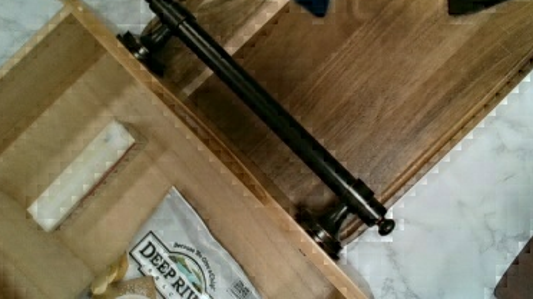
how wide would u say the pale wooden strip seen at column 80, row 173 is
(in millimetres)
About 28 millimetres across.
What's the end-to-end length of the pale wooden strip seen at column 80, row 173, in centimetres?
It's about 11.0 centimetres long.
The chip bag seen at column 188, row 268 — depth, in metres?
Looks like 0.394 metres.
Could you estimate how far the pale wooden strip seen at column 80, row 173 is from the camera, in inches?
About 15.7 inches.
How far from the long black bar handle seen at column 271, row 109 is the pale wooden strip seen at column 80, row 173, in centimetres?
About 18.4 centimetres, straight-line.
